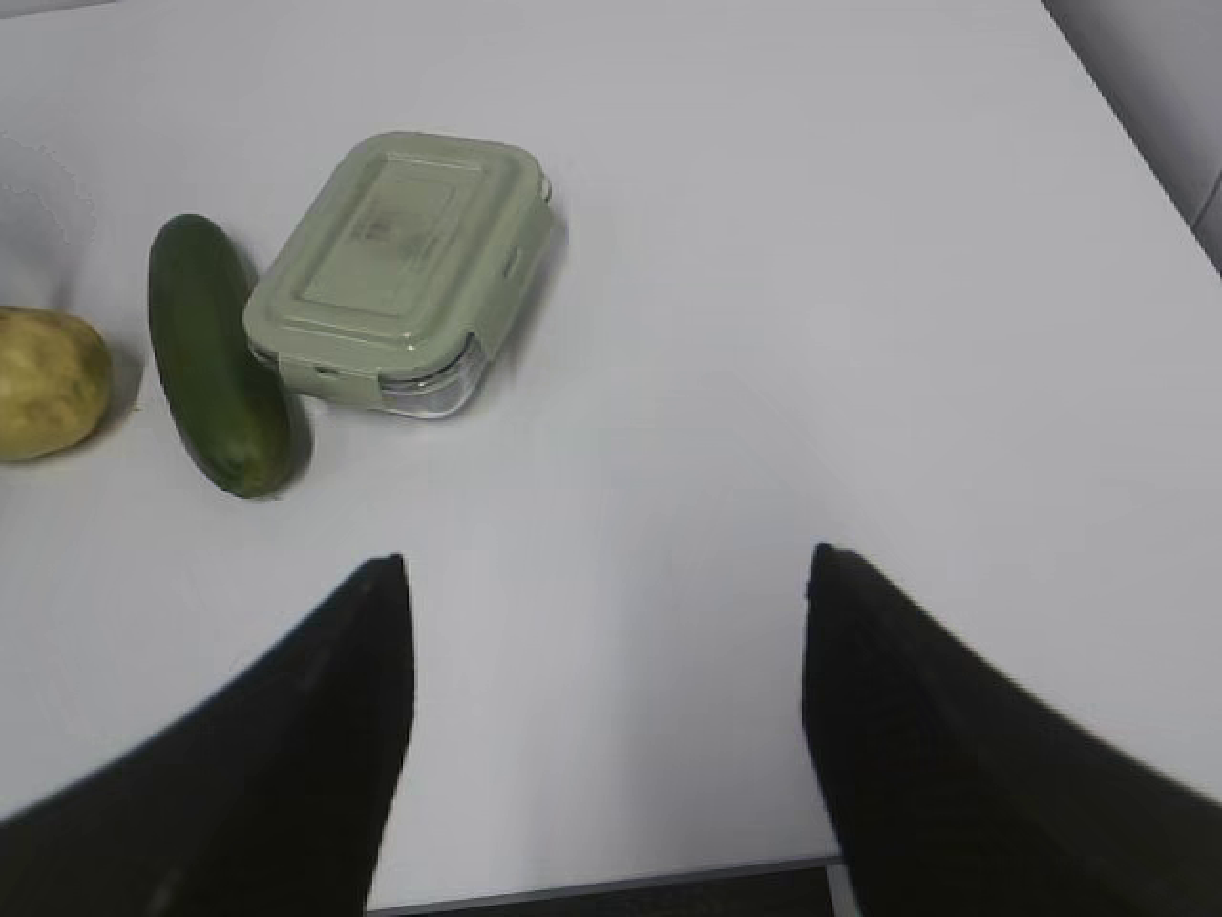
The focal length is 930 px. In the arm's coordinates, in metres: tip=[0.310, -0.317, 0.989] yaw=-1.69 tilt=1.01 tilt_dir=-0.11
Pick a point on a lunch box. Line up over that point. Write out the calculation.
Lunch box: pixel (401, 258)
Going straight down, the gripper lands at: (602, 886)
Error right in the image ≈ -0.086 m
Error up in the image ≈ 0.246 m
Image right, in the arm's axes = (cos(yaw), sin(yaw)) = (cos(-1.69), sin(-1.69)) = (-0.119, -0.993)
Image up, in the arm's axes = (-sin(yaw), cos(yaw)) = (0.993, -0.119)
Move = error right × image right + error up × image up = -0.086 × (-0.119, -0.993) + 0.246 × (0.993, -0.119) = (0.255, 0.056) m
Goal = tip + move = (0.310, -0.317) + (0.255, 0.056) = (0.565, -0.261) m
Distance to move = √(0.255² + 0.056²) = 0.261 m
Lined up already (within 0.02 m)? 0.261 ≥ 0.02, so no
